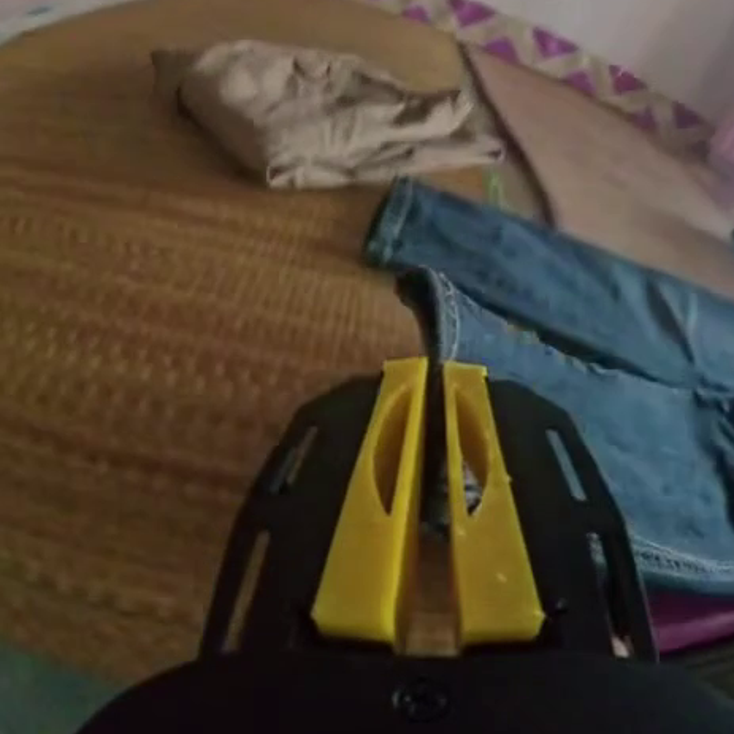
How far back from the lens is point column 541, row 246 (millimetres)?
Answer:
511 millimetres
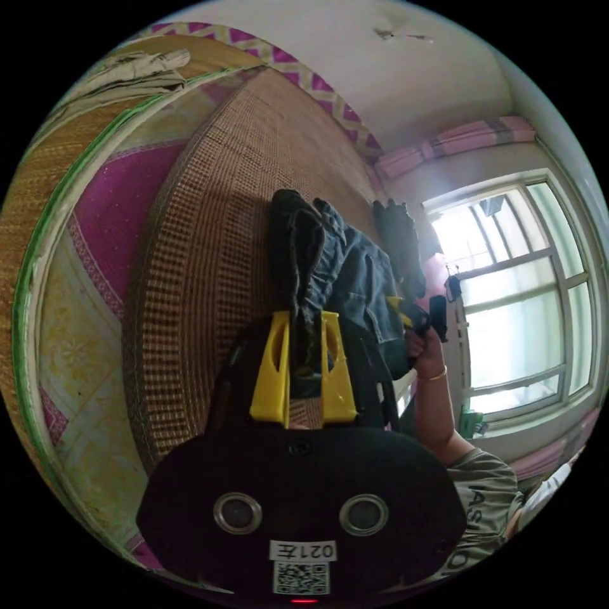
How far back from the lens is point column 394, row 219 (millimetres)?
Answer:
710 millimetres
